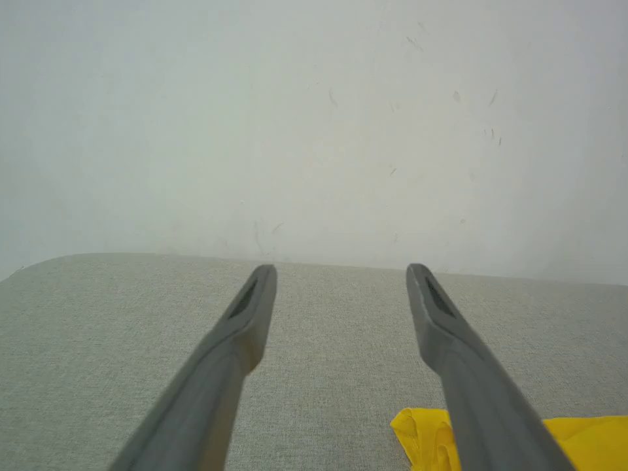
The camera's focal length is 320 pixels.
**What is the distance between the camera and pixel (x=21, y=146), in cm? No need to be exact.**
53 centimetres

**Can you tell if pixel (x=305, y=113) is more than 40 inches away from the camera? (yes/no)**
no

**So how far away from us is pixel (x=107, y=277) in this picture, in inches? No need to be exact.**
17 inches

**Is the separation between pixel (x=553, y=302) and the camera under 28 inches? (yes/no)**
yes

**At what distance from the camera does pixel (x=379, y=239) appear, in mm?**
599 millimetres

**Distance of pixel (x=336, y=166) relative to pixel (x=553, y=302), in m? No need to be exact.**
0.37 metres

